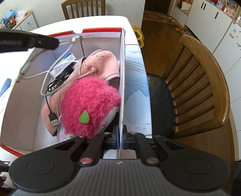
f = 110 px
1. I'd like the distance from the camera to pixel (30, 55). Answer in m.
0.183 m
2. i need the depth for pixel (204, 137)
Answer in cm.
88.3 cm
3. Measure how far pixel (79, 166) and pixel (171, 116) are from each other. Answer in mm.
611 mm
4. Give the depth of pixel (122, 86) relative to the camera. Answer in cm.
14.5 cm
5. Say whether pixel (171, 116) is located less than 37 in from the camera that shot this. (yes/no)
Yes
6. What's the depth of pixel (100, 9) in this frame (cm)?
85.2 cm
